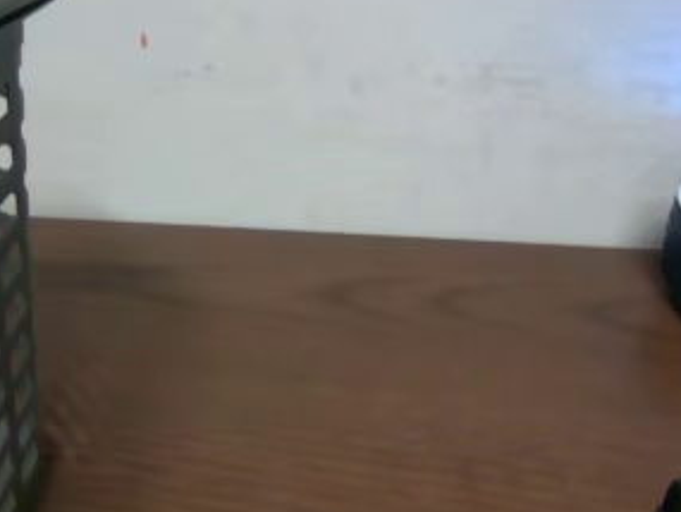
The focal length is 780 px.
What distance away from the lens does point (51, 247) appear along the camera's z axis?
2.211 ft

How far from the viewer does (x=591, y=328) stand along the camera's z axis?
0.59 m

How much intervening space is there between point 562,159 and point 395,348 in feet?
0.75

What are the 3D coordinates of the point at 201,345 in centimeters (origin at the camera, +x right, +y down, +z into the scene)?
(-10.1, 6.5, 55.6)

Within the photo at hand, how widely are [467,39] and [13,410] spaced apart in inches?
17.34

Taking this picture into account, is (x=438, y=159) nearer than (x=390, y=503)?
No

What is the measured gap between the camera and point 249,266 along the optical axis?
65.1 centimetres

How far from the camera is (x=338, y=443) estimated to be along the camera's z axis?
0.48 metres

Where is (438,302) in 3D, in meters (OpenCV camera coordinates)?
(0.074, 0.036, 0.610)

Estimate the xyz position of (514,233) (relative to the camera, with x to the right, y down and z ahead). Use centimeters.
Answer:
(15.1, -2.0, 69.7)

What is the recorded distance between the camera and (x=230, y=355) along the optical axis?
549mm

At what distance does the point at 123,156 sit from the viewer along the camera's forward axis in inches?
27.18

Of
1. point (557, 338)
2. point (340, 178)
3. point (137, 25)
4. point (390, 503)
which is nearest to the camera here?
point (390, 503)

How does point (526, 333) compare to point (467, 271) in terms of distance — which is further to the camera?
point (467, 271)

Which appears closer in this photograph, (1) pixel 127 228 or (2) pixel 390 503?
(2) pixel 390 503

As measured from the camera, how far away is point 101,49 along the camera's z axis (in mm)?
642

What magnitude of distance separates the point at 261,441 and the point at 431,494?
106 millimetres

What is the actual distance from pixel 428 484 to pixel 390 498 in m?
0.03

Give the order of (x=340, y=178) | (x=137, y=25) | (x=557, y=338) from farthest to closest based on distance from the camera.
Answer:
(x=340, y=178)
(x=137, y=25)
(x=557, y=338)

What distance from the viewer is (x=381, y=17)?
2.010ft

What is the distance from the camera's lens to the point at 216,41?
24.87 inches

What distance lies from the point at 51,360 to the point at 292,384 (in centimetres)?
17.4

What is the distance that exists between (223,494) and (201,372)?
0.11 metres
